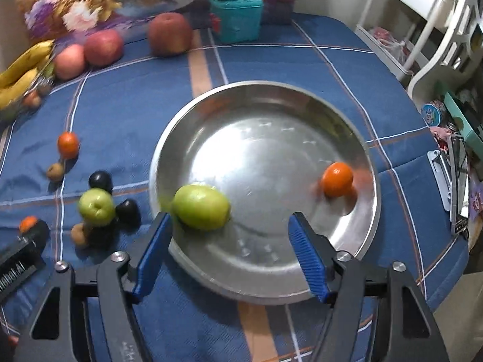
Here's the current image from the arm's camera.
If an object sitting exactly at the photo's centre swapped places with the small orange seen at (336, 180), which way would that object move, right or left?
right
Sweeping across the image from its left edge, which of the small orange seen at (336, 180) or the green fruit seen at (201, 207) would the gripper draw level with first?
the green fruit
